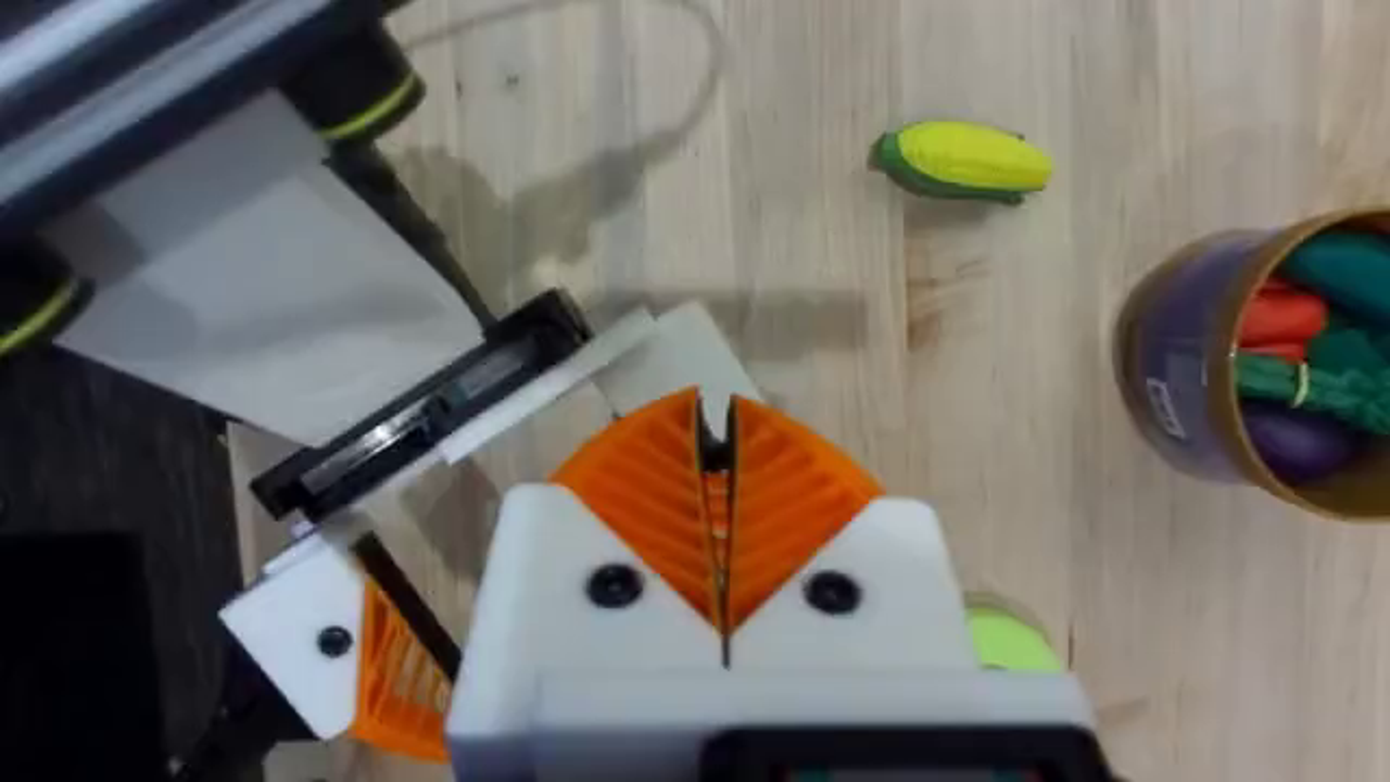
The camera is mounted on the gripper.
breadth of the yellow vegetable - 37 mm
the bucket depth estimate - 377 mm
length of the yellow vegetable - 90 mm
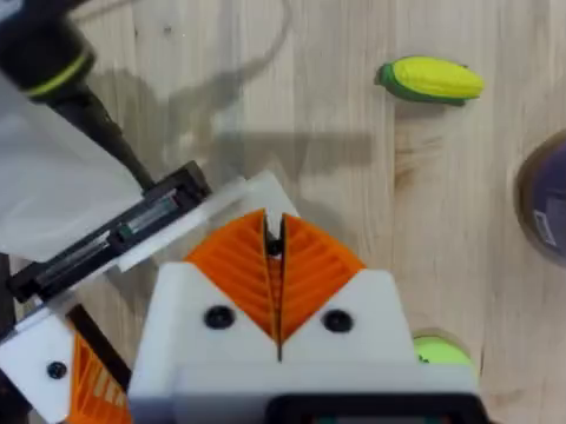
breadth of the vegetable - 37 mm
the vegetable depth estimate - 362 mm
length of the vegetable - 91 mm
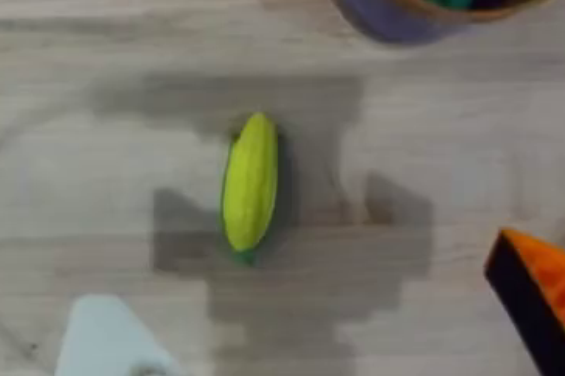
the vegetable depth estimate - 355 mm
